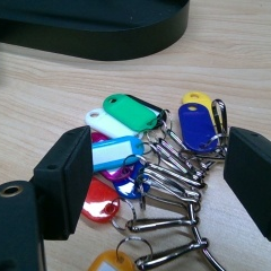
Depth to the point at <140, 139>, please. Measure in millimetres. 164
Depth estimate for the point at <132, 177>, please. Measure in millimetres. 143
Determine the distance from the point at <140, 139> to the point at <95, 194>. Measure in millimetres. 47
